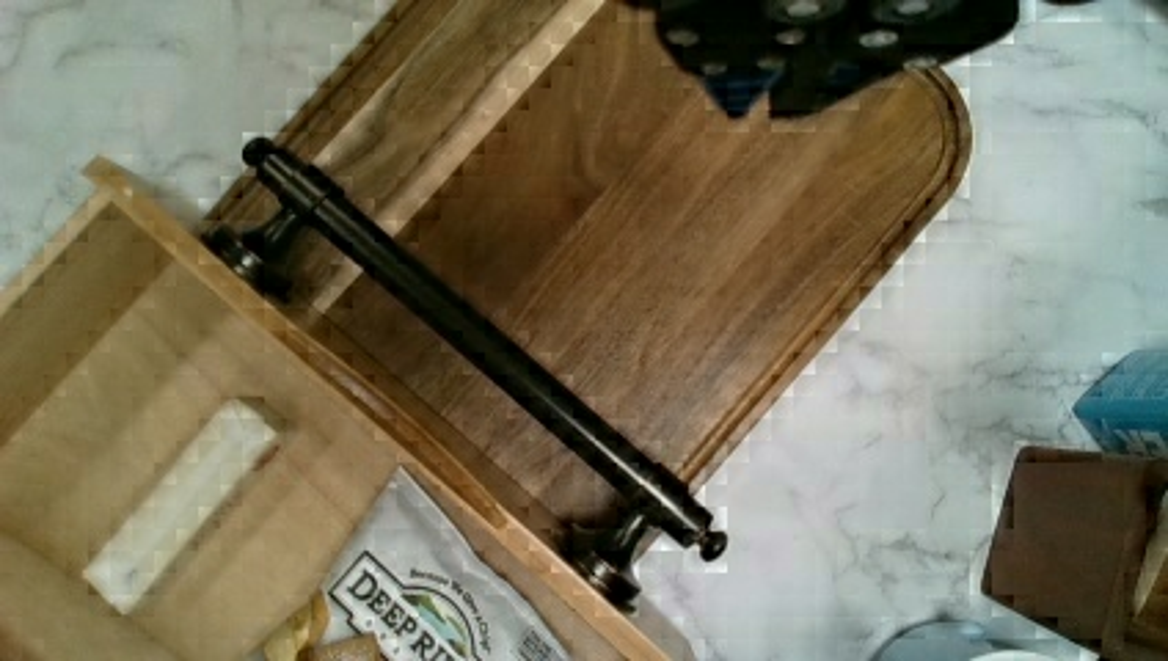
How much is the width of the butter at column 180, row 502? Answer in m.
0.029
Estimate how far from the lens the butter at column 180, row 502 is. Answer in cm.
42.8
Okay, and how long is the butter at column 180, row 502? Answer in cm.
11.8
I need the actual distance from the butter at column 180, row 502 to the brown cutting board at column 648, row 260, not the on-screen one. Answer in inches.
10.8
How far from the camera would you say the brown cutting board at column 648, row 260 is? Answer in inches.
18.8
